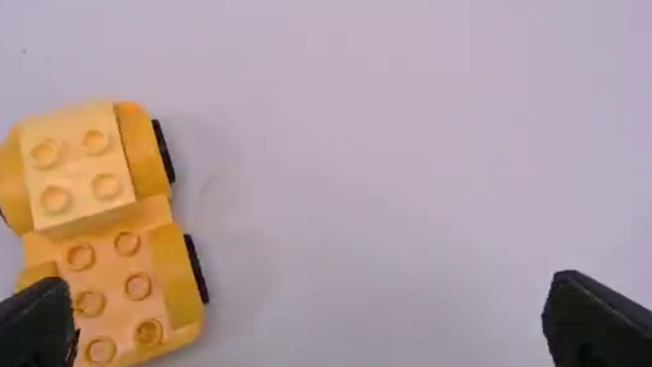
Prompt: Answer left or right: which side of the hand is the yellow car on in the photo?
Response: left

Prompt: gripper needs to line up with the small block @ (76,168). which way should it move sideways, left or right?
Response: left

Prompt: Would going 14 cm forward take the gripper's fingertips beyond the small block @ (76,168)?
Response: Yes

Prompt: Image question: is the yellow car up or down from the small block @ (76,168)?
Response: down

